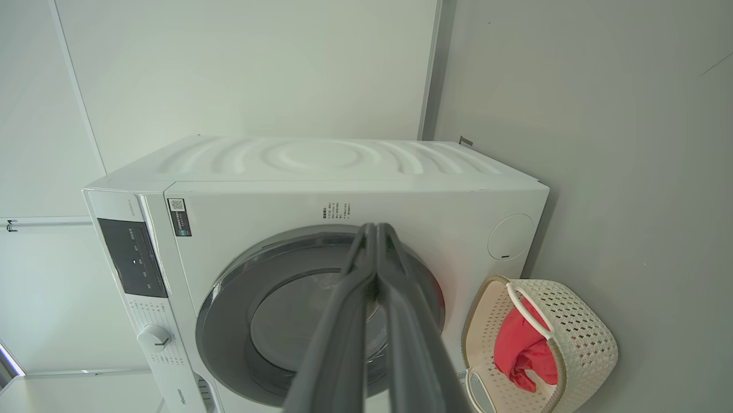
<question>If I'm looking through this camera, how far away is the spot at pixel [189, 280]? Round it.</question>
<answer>Roughly 41 centimetres.</answer>
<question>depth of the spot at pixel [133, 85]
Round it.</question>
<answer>Roughly 79 centimetres.</answer>
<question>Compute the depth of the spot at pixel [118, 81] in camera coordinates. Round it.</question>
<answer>Roughly 78 centimetres.</answer>
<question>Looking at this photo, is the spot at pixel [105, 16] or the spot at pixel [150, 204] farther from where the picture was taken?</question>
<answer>The spot at pixel [105, 16].</answer>
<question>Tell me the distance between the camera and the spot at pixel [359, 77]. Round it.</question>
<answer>Roughly 89 centimetres.</answer>
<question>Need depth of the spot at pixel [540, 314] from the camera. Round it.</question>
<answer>Roughly 40 centimetres.</answer>
